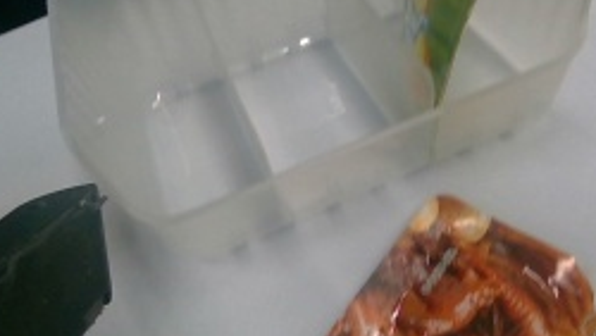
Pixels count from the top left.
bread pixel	Bread not visible.
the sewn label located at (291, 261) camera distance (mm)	Not found.
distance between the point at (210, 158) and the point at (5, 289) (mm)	232
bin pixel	(289, 125)
